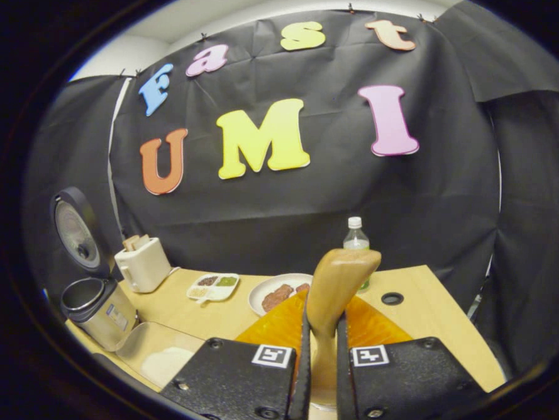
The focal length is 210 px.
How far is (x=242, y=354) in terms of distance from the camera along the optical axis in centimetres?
6.3

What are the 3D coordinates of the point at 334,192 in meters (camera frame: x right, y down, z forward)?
(0.187, -0.069, 0.672)

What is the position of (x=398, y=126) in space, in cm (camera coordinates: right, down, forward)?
(40.2, -34.2, 56.5)

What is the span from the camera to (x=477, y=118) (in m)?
0.42

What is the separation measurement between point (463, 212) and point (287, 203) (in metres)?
0.69

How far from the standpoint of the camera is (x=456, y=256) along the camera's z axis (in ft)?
1.86

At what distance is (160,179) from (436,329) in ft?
3.64

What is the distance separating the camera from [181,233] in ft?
2.71

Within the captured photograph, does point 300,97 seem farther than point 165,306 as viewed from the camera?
Yes

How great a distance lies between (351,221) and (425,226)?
400 mm

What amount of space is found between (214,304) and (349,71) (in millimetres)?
1005

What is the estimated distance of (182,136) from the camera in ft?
2.54

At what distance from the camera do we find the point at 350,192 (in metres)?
0.66

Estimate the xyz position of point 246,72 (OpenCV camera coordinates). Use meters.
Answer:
(-0.185, -0.662, 0.673)

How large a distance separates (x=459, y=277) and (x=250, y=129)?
1.12 m

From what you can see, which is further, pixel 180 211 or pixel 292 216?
pixel 180 211

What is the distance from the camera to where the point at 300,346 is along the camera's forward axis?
0.07m

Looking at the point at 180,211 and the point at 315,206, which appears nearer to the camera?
the point at 315,206

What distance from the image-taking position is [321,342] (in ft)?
0.30

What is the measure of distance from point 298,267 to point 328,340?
678 millimetres

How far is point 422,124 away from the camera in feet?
1.76
